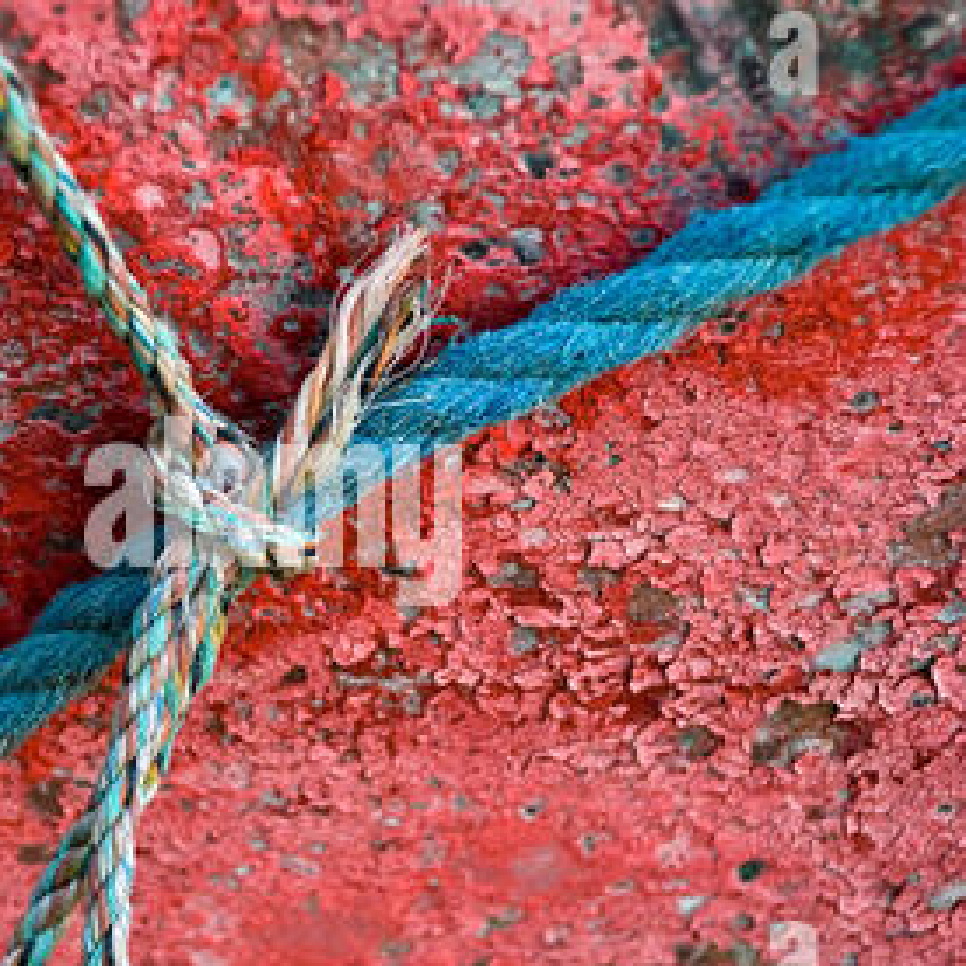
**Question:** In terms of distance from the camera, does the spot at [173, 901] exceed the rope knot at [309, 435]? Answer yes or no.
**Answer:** Yes

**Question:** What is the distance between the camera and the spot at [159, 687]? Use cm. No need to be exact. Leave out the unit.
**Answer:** 36

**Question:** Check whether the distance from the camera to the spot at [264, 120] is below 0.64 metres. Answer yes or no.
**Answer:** Yes

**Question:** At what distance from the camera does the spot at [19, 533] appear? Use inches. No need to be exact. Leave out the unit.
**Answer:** 16

